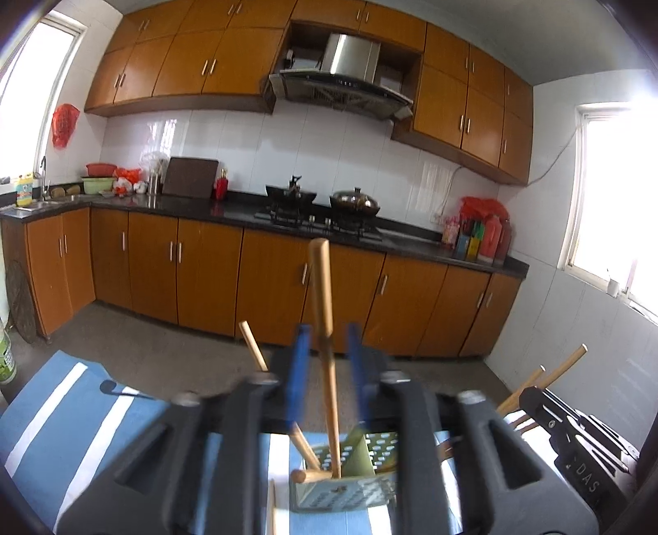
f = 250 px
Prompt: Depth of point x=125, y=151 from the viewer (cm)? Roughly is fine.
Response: 144

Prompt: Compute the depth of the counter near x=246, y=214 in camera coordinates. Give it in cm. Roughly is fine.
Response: 131

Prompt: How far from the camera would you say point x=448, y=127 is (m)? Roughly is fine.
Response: 1.30

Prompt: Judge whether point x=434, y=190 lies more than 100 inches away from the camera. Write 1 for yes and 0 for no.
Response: 0

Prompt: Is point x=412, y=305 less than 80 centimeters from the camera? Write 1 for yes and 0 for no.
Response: 0

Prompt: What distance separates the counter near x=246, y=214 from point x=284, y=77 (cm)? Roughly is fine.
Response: 81

